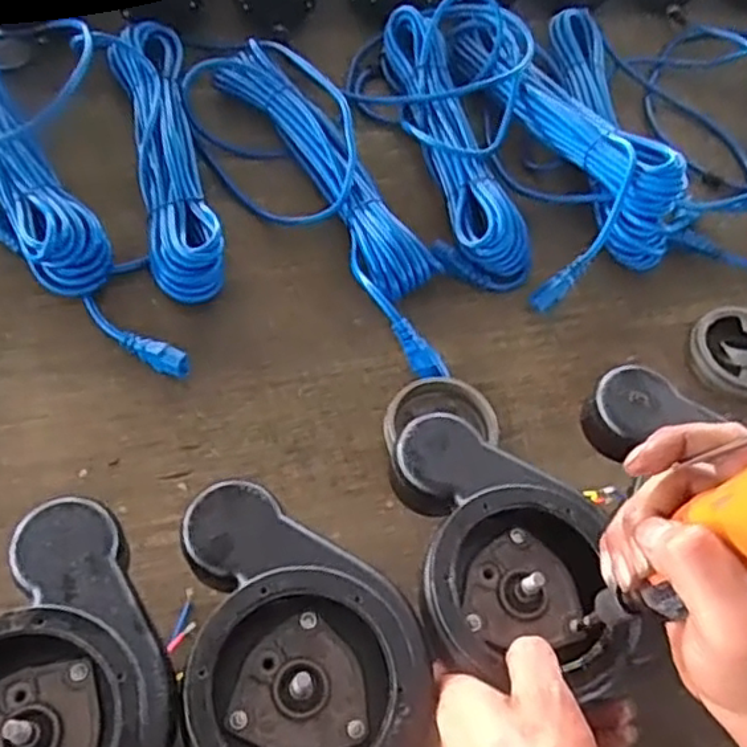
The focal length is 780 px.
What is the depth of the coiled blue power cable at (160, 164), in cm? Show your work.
Edges: (142, 21), (198, 304)
True size ~ 28.2 cm
Apparent size = sqrt((198 - 142)**2 + (304 - 21)**2) = 288 px
Distance from the camera = focal length * true size / apparent size = 780 * 28.2 / 288 = 76.4 cm
